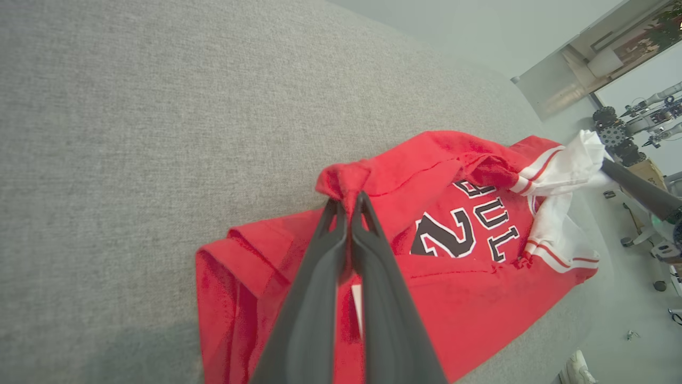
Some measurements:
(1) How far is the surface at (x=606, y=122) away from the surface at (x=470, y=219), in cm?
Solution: 333.3 cm
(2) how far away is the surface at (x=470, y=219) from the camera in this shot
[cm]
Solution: 24.3 cm
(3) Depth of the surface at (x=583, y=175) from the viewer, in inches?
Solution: 9.8 in
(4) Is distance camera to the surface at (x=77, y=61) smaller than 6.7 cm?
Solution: no
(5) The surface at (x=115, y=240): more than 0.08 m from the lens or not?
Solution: yes
